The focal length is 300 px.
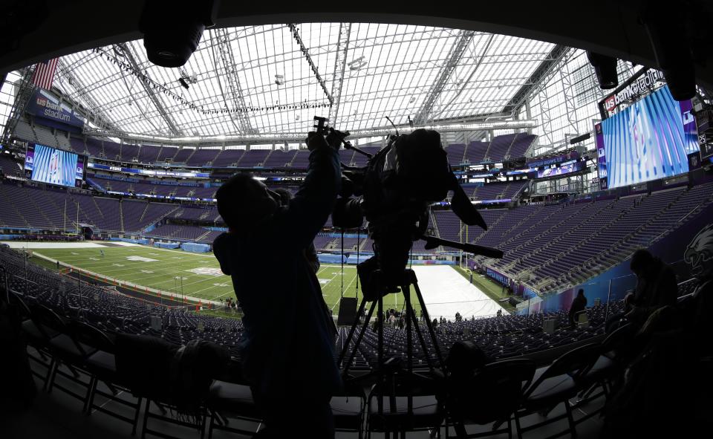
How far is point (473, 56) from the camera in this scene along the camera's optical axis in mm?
23891

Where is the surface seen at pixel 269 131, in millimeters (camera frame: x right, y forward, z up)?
(-10424, 36219, 10648)

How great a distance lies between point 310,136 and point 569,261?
62.8 feet

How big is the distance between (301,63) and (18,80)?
77.5ft

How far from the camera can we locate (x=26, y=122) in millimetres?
34375

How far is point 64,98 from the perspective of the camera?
37.6 meters

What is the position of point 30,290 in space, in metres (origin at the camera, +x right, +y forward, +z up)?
(-7.06, 6.52, -1.55)

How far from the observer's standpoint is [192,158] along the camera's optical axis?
44875mm

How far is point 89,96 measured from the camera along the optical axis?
33.4 meters

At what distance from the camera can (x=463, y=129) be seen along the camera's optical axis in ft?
105

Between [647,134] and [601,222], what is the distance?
20.3 ft

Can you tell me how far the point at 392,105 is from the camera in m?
31.3

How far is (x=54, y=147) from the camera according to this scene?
1348 inches

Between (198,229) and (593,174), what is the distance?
138ft

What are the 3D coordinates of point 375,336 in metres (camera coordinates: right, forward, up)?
(0.50, 7.94, -3.10)

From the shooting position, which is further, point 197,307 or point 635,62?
point 197,307

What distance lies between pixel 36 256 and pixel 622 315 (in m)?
28.0

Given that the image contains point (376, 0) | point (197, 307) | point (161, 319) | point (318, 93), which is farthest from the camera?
point (318, 93)

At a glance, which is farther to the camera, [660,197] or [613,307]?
[660,197]

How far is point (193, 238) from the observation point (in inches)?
1348

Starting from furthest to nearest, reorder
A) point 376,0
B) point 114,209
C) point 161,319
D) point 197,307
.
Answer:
point 114,209, point 197,307, point 161,319, point 376,0

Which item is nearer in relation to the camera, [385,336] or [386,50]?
[385,336]

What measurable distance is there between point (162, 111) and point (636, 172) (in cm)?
3933
